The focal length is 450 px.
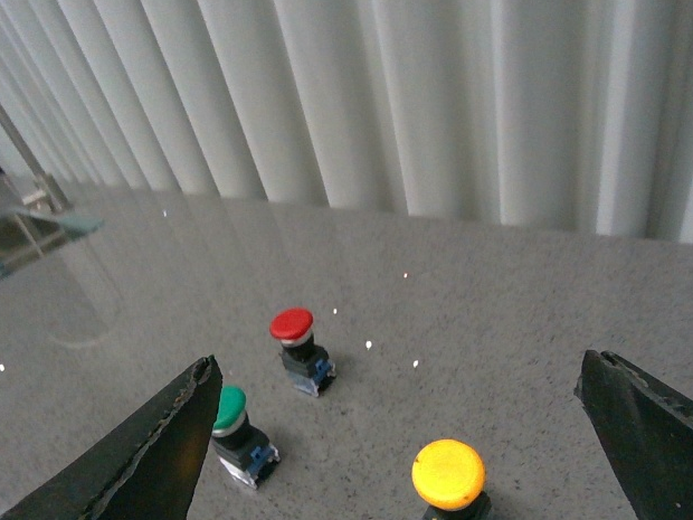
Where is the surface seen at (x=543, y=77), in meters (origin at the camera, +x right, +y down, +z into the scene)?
(0.212, -0.196, 0.477)

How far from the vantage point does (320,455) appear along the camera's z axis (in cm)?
34.4

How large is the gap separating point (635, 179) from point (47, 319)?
2.569ft

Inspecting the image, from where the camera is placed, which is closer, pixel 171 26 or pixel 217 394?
pixel 217 394

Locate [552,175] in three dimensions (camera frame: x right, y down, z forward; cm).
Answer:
(24.9, -10.2, 53.4)

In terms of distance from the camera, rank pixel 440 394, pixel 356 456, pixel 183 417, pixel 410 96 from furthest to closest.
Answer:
pixel 410 96 → pixel 440 394 → pixel 356 456 → pixel 183 417

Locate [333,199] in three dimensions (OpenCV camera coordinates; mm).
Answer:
(-20, -96, 714)

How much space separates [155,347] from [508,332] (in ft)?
1.272

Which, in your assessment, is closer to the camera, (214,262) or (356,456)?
(356,456)

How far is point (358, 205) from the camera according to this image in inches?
27.91

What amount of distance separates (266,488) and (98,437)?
0.648 ft

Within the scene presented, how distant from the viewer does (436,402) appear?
36.3 cm

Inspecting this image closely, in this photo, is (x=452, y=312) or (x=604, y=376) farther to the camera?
(x=452, y=312)

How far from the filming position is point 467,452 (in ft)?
0.779

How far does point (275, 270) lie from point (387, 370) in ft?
0.830

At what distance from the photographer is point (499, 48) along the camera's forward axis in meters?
0.474

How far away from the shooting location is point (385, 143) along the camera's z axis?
0.652 m

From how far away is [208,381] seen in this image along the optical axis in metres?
0.093

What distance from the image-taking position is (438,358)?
1.317 feet

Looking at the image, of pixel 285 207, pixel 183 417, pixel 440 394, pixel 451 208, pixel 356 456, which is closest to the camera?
pixel 183 417

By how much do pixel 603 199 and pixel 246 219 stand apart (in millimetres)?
532

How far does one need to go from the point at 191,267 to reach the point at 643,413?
2.138 feet

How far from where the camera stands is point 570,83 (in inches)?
18.81
